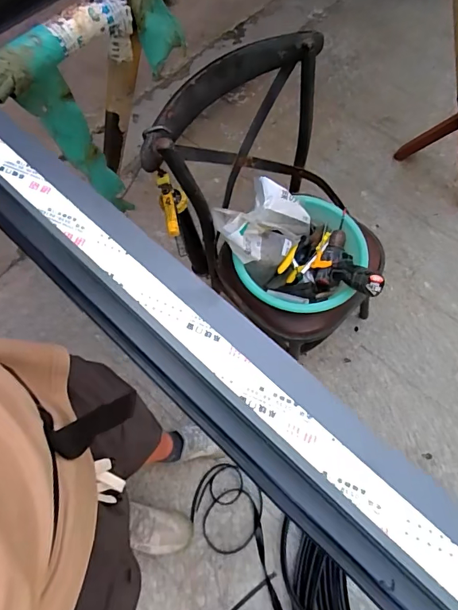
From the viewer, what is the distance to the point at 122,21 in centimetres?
60.3

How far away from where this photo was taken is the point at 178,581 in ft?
4.144

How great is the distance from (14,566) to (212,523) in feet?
3.664

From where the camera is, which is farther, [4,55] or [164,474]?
[164,474]

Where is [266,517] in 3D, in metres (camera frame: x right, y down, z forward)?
(0.113, 0.620, 1.348)

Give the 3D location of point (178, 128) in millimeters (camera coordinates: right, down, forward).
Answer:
(-104, -366, 858)

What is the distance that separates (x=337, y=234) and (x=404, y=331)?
0.639 meters

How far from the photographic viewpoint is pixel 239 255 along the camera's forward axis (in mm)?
986

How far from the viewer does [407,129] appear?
191.9 centimetres

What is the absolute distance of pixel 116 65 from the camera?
738 mm

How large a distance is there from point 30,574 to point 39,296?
54.81 inches

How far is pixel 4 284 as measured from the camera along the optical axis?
1630mm

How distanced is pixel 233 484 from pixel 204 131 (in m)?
1.384

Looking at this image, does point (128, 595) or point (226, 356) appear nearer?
point (226, 356)

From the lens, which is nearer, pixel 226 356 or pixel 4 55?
pixel 226 356

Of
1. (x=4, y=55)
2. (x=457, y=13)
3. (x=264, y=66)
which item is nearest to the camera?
(x=4, y=55)

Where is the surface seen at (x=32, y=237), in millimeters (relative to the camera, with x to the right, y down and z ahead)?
(-197, -69, 435)

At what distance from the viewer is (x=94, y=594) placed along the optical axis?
0.574 metres

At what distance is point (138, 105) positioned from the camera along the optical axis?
1819mm

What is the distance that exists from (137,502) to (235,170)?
3.223 feet

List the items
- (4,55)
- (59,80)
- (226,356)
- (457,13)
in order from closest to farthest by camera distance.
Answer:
(226,356) → (4,55) → (59,80) → (457,13)

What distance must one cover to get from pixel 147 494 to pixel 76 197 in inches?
46.81

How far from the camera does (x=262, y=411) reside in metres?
0.294
